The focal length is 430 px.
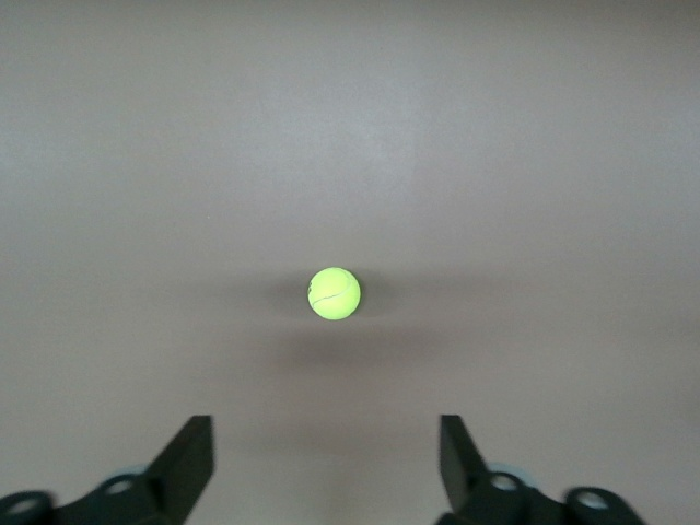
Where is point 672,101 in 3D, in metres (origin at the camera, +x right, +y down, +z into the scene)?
(0.391, -0.204, 0.515)

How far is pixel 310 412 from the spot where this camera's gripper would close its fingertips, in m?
0.447

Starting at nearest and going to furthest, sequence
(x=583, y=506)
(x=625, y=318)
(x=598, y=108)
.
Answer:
1. (x=583, y=506)
2. (x=598, y=108)
3. (x=625, y=318)

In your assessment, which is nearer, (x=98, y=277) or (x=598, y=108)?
(x=598, y=108)

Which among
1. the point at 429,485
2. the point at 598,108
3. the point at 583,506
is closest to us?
the point at 583,506

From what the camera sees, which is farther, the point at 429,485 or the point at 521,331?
the point at 429,485

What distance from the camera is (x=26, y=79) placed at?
1.711ft

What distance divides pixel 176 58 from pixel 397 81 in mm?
272

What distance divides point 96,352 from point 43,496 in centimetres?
54.6

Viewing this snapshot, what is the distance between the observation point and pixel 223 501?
0.610 meters

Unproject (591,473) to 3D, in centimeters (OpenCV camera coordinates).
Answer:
(33.5, 29.0, 59.2)

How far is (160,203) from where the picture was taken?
1.783 feet

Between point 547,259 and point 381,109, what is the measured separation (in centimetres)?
28.6

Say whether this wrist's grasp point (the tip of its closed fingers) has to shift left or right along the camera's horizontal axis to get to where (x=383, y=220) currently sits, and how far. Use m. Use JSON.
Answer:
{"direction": "right", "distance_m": 0.049}

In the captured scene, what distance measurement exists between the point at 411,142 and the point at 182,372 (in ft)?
1.419

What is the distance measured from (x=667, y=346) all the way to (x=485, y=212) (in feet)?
1.015

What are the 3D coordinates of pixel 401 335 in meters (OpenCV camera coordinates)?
(0.065, 0.091, 0.567)

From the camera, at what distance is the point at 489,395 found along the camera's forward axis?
0.577 m

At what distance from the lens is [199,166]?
1.756 feet

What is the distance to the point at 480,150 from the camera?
0.527m

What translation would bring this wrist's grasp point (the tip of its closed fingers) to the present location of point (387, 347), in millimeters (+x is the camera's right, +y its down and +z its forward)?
(56, 45, 406)

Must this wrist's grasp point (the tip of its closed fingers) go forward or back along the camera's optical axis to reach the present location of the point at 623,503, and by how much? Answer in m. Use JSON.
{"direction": "back", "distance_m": 0.069}

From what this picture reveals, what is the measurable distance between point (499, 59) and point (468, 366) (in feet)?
1.286

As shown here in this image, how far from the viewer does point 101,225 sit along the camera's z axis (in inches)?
21.62

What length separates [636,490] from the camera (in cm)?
59.6

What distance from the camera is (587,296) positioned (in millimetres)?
554

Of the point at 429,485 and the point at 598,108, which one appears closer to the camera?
the point at 598,108
